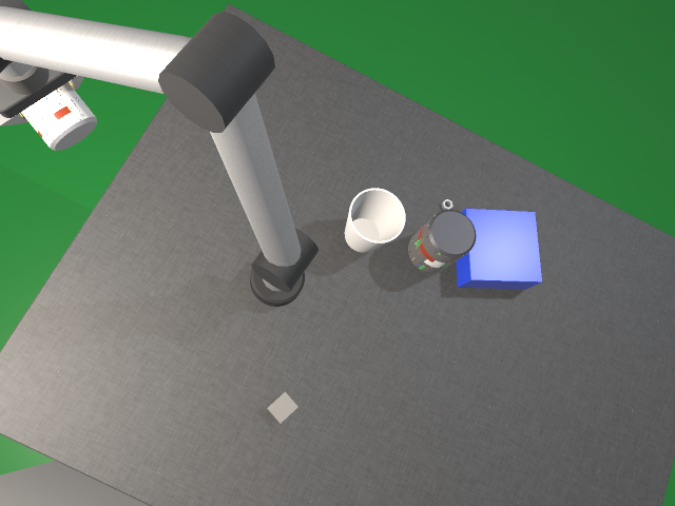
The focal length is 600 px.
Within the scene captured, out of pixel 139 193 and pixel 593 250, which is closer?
pixel 139 193

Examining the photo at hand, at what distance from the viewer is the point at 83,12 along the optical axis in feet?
6.517

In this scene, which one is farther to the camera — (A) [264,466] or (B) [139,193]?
(B) [139,193]

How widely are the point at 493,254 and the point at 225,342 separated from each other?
17.09 inches

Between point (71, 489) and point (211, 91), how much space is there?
1168mm

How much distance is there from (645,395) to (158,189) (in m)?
0.856

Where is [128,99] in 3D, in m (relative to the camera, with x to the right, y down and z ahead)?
(-0.677, -0.496, 1.935)

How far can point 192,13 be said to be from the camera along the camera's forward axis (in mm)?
2058

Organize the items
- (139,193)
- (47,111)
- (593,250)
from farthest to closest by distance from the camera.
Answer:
(593,250) → (139,193) → (47,111)

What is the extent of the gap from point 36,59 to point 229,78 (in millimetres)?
209

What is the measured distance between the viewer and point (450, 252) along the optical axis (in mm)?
870

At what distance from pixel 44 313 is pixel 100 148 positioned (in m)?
1.153

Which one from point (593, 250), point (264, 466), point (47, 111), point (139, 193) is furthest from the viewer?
point (593, 250)

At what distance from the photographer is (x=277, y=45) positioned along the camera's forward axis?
40.64 inches

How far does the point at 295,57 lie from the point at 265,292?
0.425 metres

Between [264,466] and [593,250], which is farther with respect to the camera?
[593,250]

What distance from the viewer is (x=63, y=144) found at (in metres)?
0.825

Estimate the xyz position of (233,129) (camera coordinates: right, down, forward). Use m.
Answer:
(-0.086, -0.102, 0.493)

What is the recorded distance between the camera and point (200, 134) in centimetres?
96.5

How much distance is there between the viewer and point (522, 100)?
7.256 ft

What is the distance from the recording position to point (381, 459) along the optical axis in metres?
0.884

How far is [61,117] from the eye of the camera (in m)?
0.788

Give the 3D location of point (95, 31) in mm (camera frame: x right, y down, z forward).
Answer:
(-198, -182, 489)
